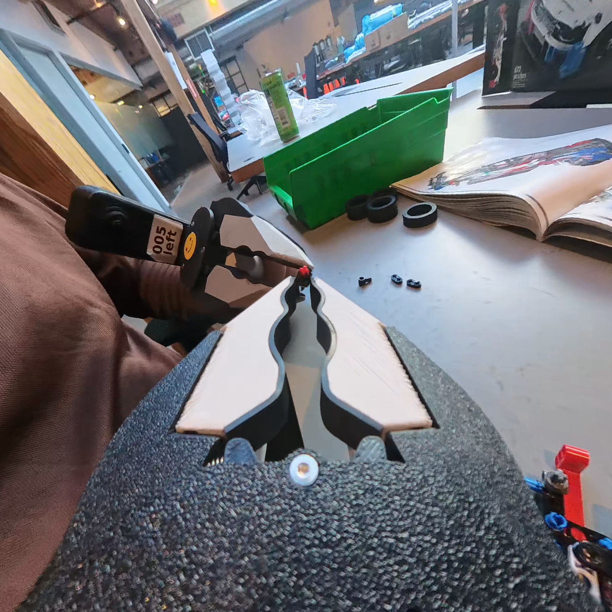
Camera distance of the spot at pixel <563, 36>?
Roughly 46 centimetres.

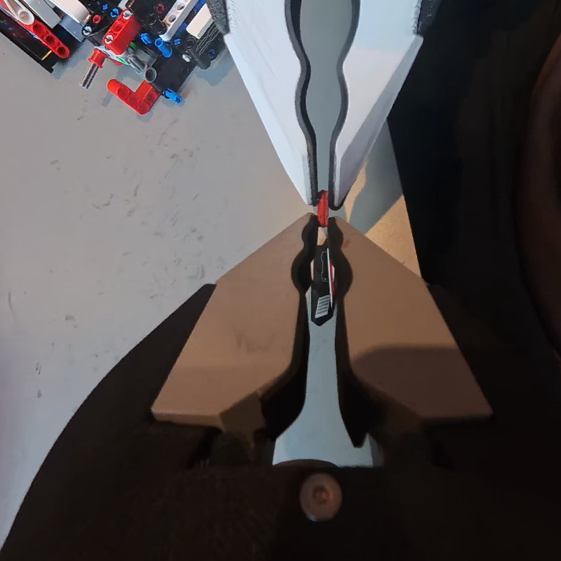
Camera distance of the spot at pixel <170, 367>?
Roughly 8 centimetres.

